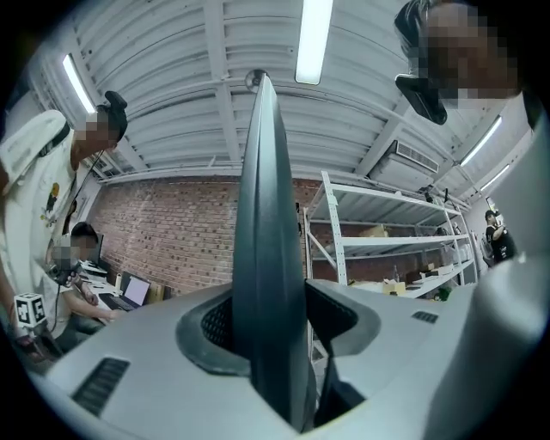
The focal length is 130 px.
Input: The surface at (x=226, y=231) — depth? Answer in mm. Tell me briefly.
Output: In camera coordinates, the surface at (x=226, y=231) has a depth of 1380 mm.
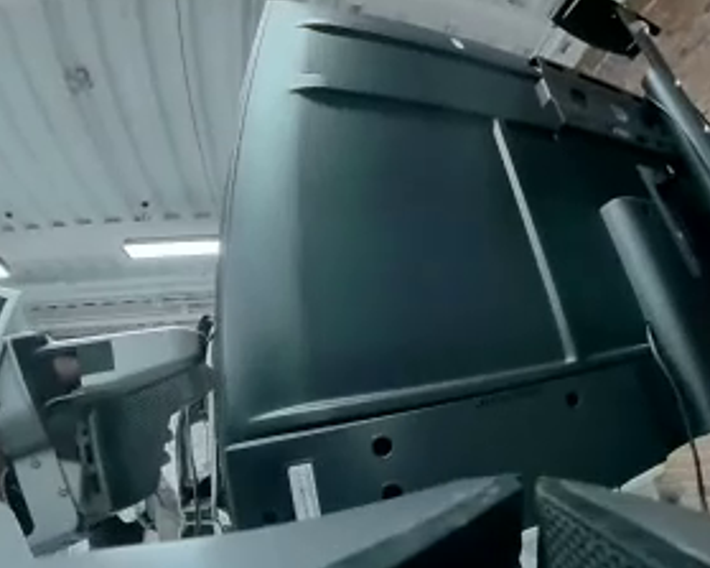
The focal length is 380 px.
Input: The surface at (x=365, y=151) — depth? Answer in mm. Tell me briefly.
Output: In camera coordinates, the surface at (x=365, y=151) has a depth of 383 mm.
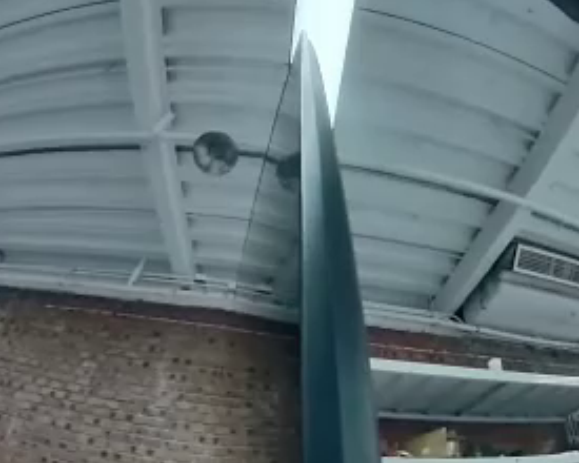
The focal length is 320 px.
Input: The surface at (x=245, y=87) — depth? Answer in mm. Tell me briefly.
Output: In camera coordinates, the surface at (x=245, y=87) has a depth of 1591 mm.
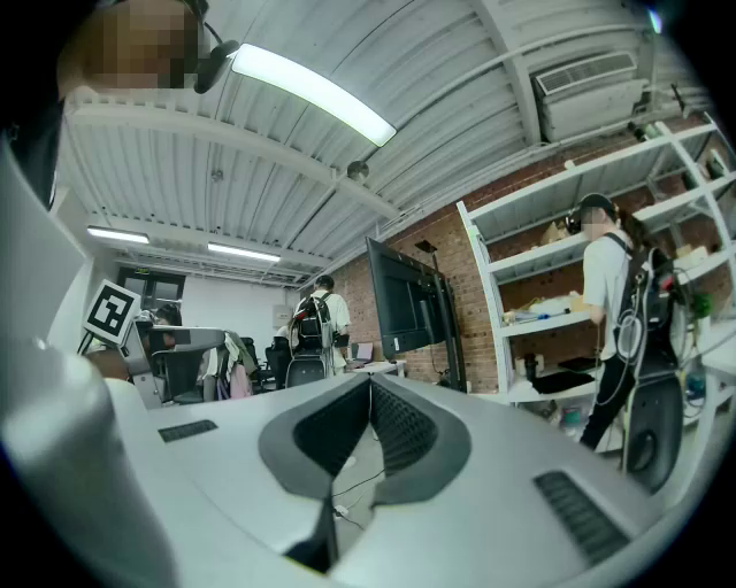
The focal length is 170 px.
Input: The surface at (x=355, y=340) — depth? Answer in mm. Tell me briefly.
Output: In camera coordinates, the surface at (x=355, y=340) has a depth of 2844 mm.
